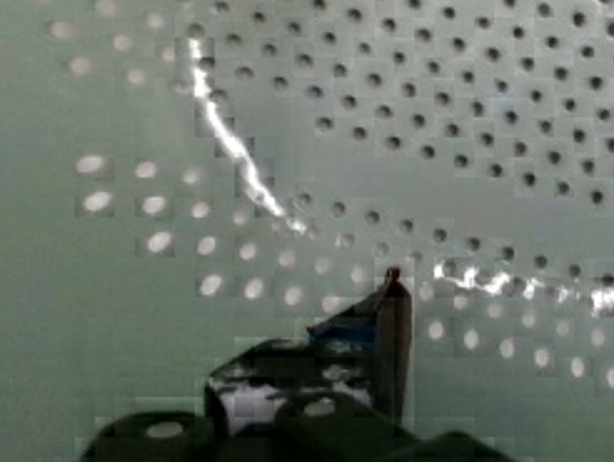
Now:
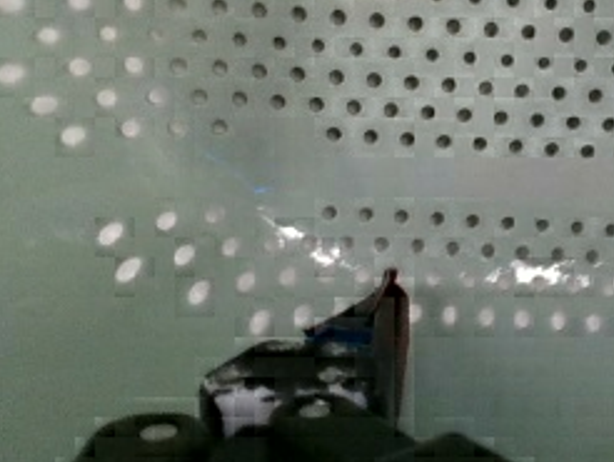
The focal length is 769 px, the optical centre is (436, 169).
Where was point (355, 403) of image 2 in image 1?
on the gripper
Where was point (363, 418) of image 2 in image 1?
on the gripper
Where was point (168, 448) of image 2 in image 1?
on the gripper
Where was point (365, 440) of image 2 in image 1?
on the gripper
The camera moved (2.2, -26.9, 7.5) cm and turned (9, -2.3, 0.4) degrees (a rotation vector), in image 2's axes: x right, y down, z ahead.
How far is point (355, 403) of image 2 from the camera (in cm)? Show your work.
In image 1: it moves with the camera, so can't triangulate
Estimated depth ≈ 10.6 cm
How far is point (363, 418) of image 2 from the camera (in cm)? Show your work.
In image 1: it moves with the camera, so can't triangulate
Estimated depth ≈ 10.1 cm
